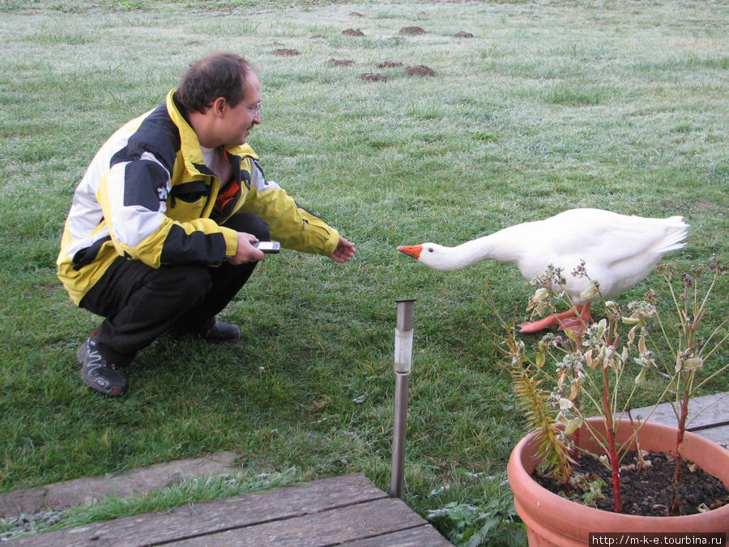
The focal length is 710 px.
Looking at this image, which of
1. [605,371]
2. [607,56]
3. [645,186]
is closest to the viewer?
[605,371]

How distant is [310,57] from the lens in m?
12.0

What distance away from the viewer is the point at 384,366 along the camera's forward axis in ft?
11.5

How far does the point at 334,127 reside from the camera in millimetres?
7977

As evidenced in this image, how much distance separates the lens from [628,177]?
657cm

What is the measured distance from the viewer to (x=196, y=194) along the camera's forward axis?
10.2 feet

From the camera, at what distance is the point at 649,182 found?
21.1 feet

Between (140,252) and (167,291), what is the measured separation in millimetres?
248

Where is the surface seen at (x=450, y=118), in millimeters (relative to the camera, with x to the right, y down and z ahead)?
(1020, -1830, 8438)

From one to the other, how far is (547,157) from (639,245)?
11.8 ft

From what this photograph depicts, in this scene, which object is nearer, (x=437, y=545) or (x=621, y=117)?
(x=437, y=545)

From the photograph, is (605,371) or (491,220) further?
(491,220)

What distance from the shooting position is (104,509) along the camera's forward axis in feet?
7.27

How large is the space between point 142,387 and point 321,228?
3.90 feet

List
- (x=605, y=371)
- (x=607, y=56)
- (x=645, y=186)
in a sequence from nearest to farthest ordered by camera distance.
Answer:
(x=605, y=371)
(x=645, y=186)
(x=607, y=56)

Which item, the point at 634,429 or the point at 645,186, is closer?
the point at 634,429

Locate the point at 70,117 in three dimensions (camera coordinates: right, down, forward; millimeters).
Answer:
(-3312, -1754, 8047)

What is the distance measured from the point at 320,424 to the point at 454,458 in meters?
0.59

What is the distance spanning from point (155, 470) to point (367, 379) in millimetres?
1093

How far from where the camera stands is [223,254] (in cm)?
296

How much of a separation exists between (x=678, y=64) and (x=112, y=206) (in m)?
11.4

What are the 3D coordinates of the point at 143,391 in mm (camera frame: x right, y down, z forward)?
(-978, 520, 3160)

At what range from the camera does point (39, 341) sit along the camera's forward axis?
357 centimetres
